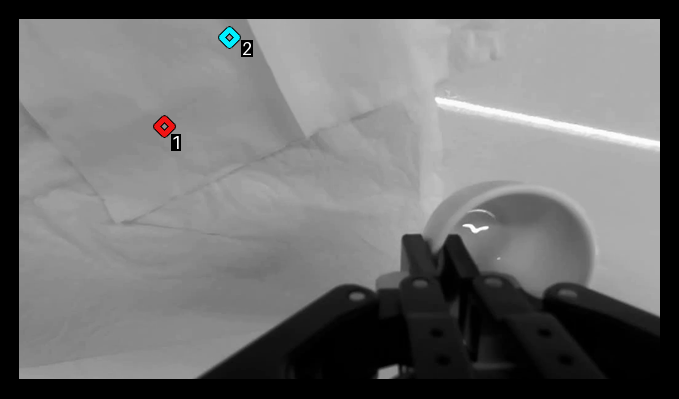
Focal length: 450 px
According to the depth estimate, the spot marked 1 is 9.6 in from the camera.
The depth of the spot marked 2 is 9.0 in.
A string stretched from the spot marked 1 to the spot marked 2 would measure 2.3 in.
